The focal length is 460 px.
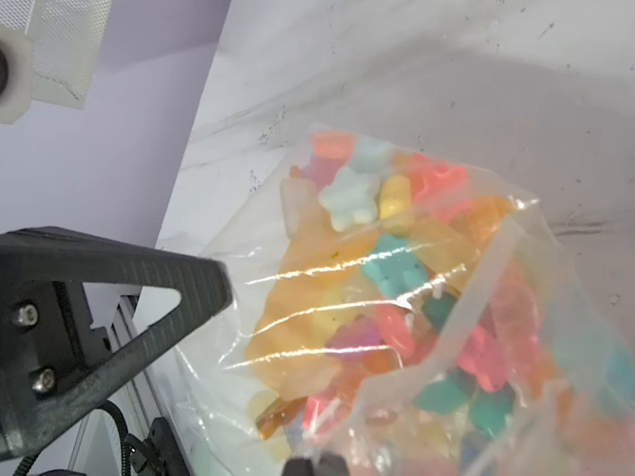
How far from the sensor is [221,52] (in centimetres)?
50.8

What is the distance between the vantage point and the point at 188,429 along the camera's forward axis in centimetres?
43.7

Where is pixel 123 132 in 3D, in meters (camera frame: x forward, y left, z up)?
(0.543, 0.234, 0.118)

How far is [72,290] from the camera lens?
165 mm

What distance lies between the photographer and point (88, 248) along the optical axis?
0.511 ft

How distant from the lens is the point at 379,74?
0.310 metres

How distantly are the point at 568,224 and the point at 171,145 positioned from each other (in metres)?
0.488

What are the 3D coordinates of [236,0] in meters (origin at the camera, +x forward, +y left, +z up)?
(0.502, 0.091, 0.248)

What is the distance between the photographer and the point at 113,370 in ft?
0.501

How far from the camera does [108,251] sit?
0.152 m

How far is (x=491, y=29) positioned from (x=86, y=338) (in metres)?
0.242

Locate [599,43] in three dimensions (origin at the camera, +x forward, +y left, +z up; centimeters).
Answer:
(20.6, -12.7, 8.2)

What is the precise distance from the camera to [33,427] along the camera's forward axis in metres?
0.147

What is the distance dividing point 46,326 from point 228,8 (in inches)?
19.36

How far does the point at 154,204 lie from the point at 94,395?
0.474m

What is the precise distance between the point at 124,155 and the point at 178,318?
1.498 ft

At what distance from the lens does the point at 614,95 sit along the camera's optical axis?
0.652ft
